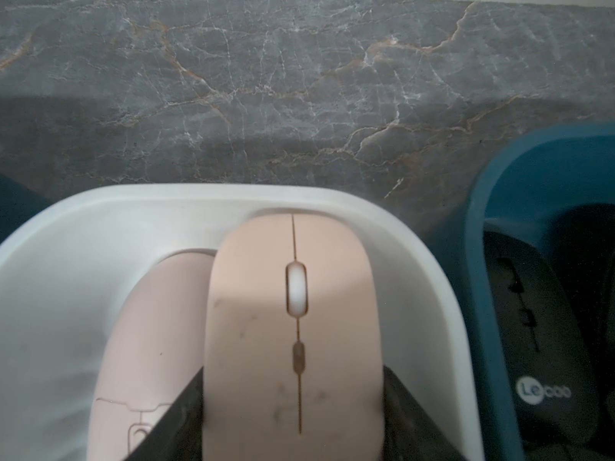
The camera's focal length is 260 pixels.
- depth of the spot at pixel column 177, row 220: 4 inches
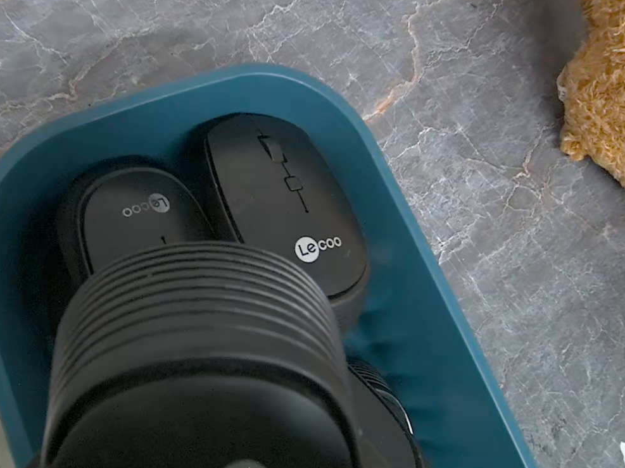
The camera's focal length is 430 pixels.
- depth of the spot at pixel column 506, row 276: 12 inches
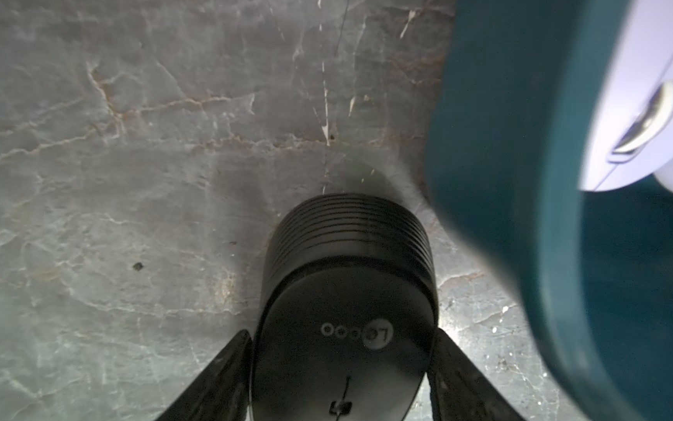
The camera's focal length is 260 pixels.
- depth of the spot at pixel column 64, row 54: 3 inches
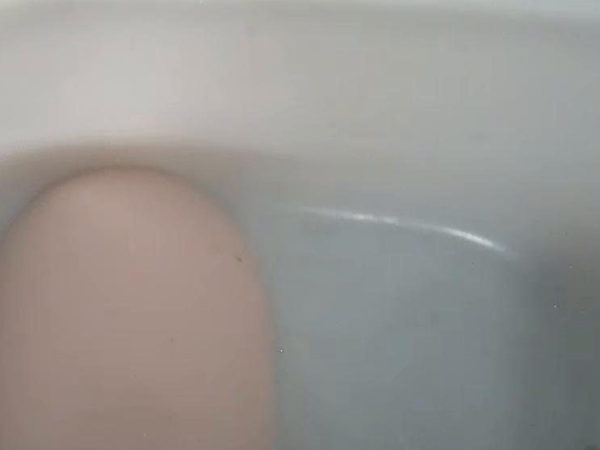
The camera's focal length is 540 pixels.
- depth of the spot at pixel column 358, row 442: 4 inches
